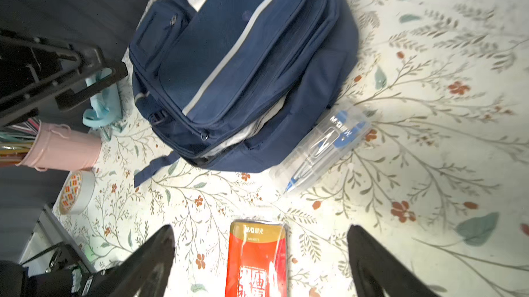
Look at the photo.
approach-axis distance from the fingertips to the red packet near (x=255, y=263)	0.071 m.
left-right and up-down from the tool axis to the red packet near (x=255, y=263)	0.006 m left / 0.145 m down.
